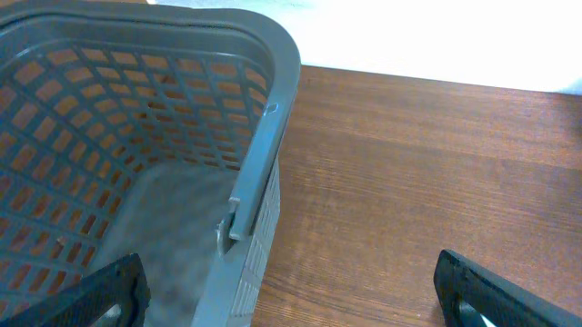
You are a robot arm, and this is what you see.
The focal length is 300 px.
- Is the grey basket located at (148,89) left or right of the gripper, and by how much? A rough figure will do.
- left: 170 mm
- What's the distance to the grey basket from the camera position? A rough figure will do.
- 350 mm
